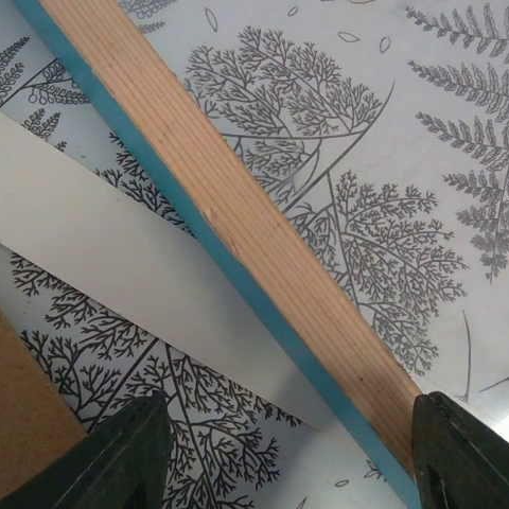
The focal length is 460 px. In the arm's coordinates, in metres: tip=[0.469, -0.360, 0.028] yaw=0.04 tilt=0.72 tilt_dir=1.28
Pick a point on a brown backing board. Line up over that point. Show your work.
Brown backing board: pixel (250, 227)
Going straight down, the gripper lands at: (270, 411)
Error right in the picture ≈ -0.007 m
Error up in the picture ≈ 0.043 m
Picture right, in the arm's axes = (cos(yaw), sin(yaw)) = (cos(0.04), sin(0.04)) = (0.999, 0.040)
Picture up, in the arm's axes = (-sin(yaw), cos(yaw)) = (-0.040, 0.999)
Move = error right * picture right + error up * picture up = -0.007 * (0.999, 0.040) + 0.043 * (-0.040, 0.999) = (-0.009, 0.043) m
Target = tip + move = (0.469, -0.360) + (-0.009, 0.043) = (0.460, -0.317) m
Length of the move = sqrt((-0.009)^2 + 0.043^2) = 0.044 m
Lined up before moving (within 0.02 m)? 0.044 >= 0.02, so no
